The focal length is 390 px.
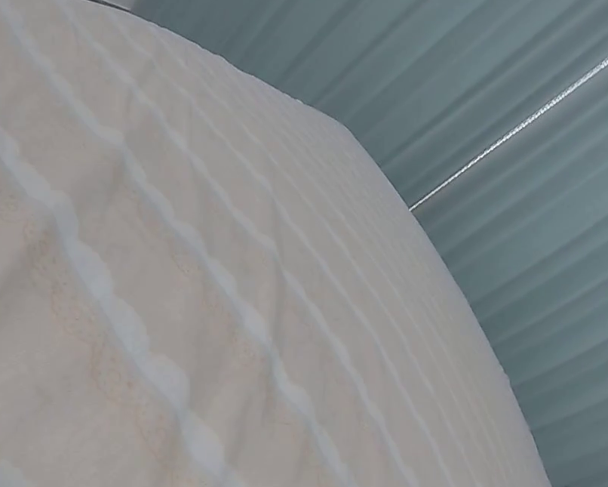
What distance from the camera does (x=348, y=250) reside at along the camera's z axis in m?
0.463

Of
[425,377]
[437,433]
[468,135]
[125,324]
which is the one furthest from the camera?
[468,135]

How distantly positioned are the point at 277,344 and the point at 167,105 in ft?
0.764

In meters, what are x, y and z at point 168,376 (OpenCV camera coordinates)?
(-0.054, 0.053, 0.147)

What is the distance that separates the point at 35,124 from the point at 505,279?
158.1 cm

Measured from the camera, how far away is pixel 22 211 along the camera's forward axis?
13.8 cm

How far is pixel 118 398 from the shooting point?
0.122 meters

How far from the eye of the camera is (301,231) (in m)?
0.376

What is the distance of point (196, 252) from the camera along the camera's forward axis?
220 mm

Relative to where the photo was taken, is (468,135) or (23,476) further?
(468,135)

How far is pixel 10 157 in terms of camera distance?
15.4 centimetres

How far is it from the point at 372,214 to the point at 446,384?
317mm

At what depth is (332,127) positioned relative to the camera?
109.3 cm

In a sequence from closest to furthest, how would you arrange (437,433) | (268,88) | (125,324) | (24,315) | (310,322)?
1. (24,315)
2. (125,324)
3. (310,322)
4. (437,433)
5. (268,88)

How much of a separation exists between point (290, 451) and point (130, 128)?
22.9 centimetres

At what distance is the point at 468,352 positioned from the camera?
0.759 m

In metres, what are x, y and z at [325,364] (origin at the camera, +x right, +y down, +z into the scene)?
(0.017, 0.079, 0.261)

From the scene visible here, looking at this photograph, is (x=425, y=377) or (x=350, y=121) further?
(x=350, y=121)

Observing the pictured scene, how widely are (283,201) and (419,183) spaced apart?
4.175 ft

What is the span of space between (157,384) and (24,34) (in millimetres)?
285

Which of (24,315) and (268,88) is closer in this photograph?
(24,315)

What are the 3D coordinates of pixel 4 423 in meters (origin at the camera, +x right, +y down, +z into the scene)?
(-0.086, 0.049, 0.083)

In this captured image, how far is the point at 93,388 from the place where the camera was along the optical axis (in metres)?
0.116
